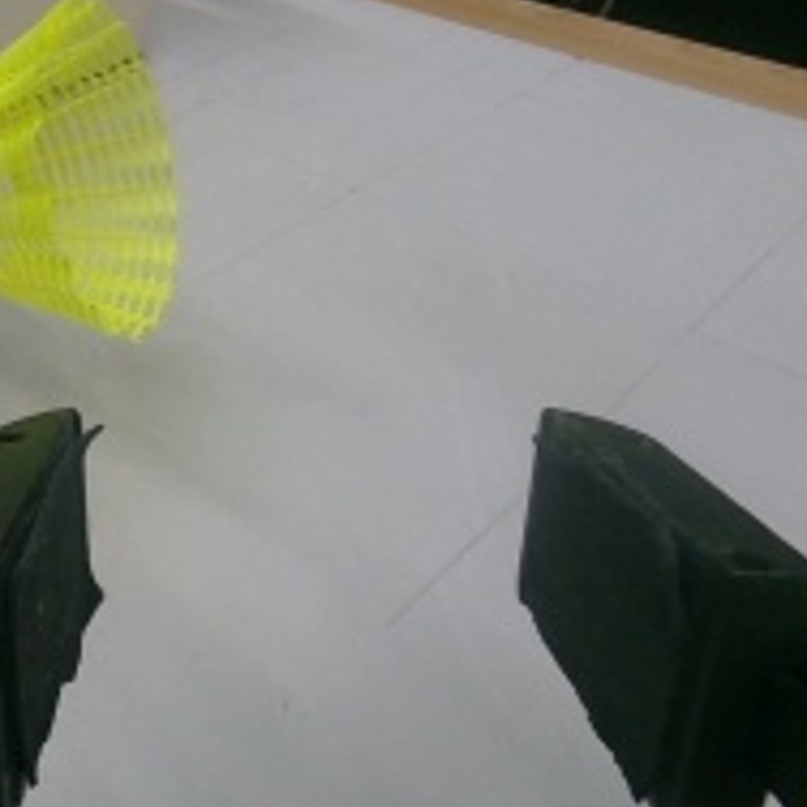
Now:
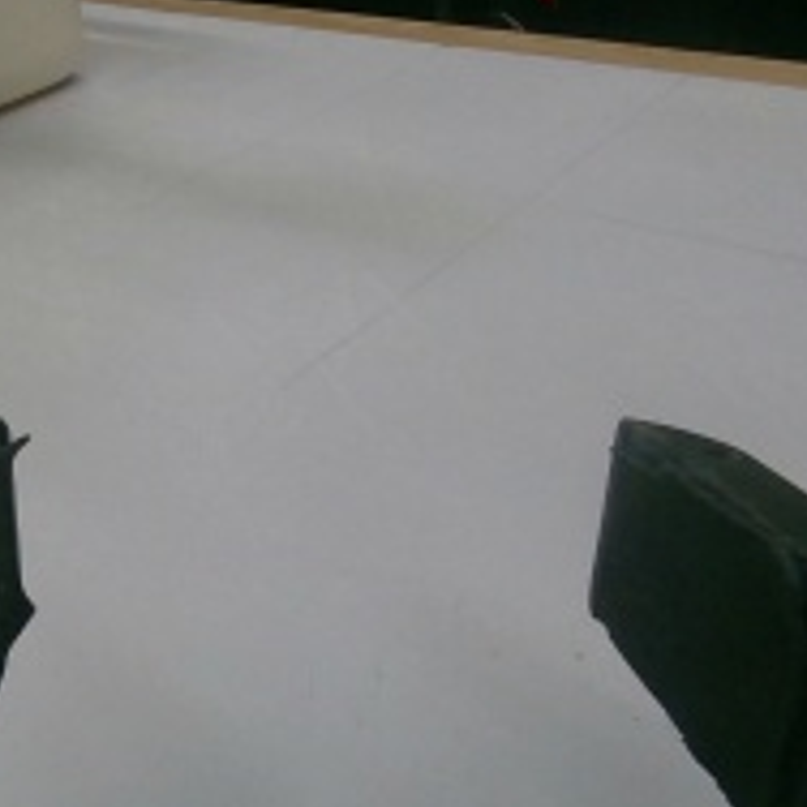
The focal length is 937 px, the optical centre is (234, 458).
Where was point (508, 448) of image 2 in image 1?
hidden
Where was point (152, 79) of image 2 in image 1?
[224, 69]
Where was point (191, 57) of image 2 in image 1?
[270, 41]
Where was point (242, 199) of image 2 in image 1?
[332, 282]
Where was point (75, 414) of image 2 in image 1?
[121, 634]
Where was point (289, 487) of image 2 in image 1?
out of view
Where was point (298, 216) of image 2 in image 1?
[401, 322]
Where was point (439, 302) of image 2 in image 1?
hidden
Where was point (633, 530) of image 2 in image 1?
on the gripper
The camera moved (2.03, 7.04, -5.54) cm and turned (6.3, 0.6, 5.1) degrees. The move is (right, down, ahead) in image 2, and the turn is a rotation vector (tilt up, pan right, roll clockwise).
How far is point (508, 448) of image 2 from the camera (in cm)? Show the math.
Match in image 1: hidden, so can't triangulate
Depth by eye ~ 21.4 cm
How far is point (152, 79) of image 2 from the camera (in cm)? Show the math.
Match in image 1: (224, 69)
Lens distortion: small
With the camera's turn undone = (224, 69) rotated by (-6.3, -0.6, -5.1) degrees = (186, 187)
Parallax in y = 187 - 79 = 108 px
Pixels from centre = 187 - 458 = -271 px
Depth = (focal length * move down - pixels from centre * move ahead) / parallax = (937 * 7.04 - (-271) * (-5.54)) / 108 = (6596.48 - 1501.34) / 108 = 5095.14 / 108 = 47.2 cm
